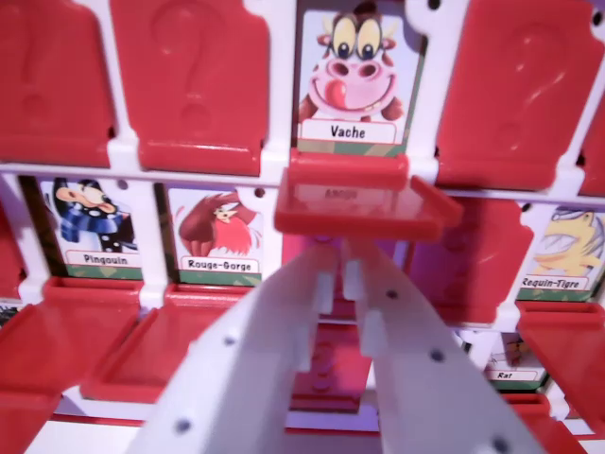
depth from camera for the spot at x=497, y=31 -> 6.0 cm
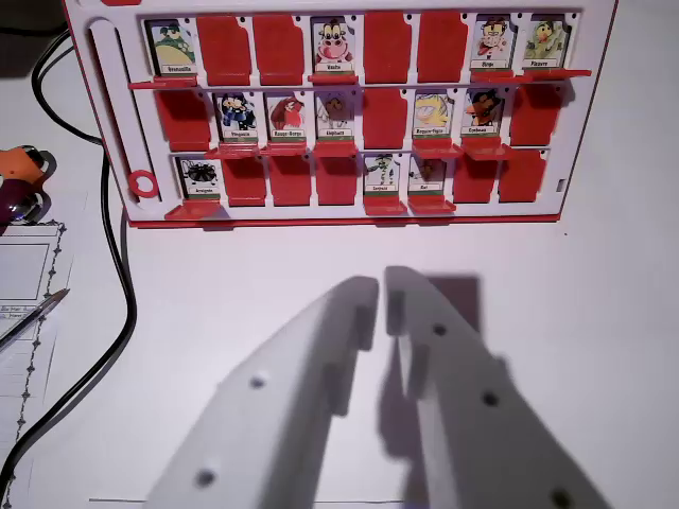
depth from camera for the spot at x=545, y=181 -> 25.8 cm
